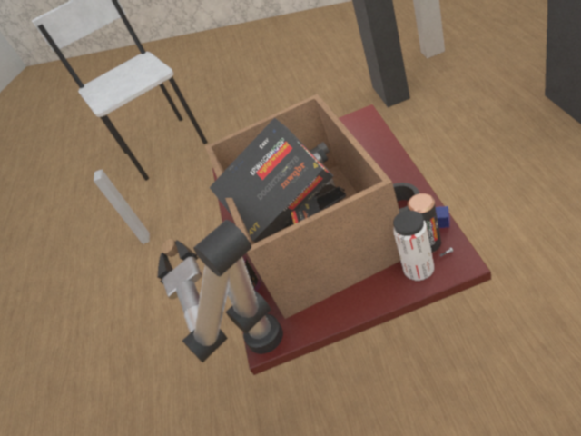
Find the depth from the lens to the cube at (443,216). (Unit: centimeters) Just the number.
110.6

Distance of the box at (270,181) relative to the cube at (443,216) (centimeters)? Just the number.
38.4

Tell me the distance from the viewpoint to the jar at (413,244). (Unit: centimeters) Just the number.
97.1

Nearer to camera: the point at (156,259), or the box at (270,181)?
box at (270,181)

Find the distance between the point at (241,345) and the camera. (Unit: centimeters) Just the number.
190.7

